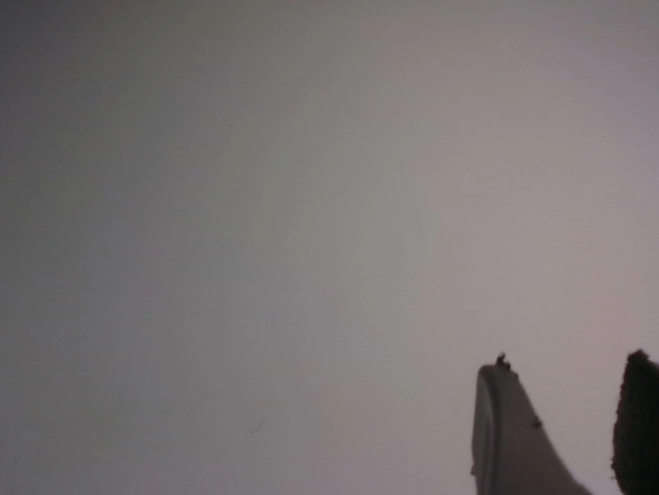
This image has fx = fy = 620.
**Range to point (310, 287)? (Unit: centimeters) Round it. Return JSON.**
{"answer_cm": 47}

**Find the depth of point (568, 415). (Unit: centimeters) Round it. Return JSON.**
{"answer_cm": 46}

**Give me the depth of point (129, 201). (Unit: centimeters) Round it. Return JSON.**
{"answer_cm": 48}

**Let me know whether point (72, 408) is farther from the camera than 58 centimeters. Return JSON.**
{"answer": false}

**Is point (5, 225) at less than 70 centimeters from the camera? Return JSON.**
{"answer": true}

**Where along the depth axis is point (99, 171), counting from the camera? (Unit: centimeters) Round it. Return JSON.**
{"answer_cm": 48}

